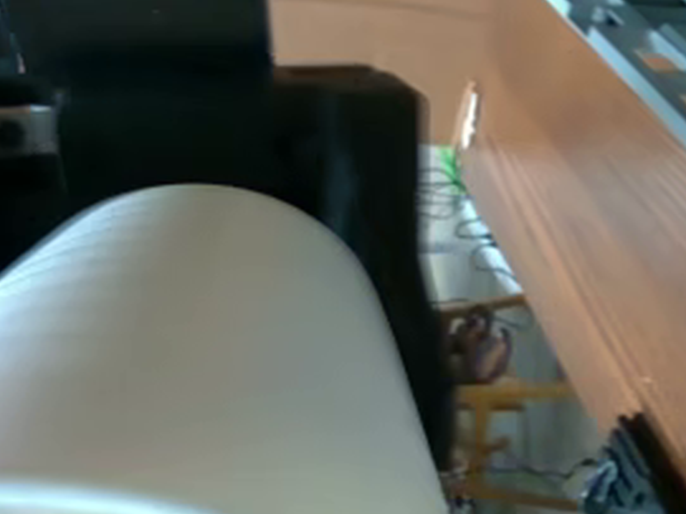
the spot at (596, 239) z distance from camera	60.5 cm
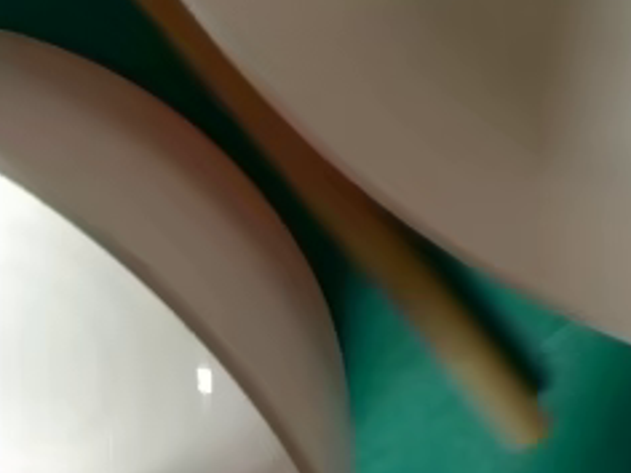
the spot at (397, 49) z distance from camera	9.1 cm
